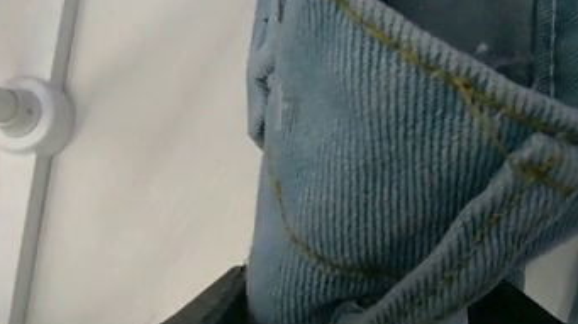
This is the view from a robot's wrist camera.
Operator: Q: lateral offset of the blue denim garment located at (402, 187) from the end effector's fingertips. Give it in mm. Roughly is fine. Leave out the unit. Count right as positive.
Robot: 7
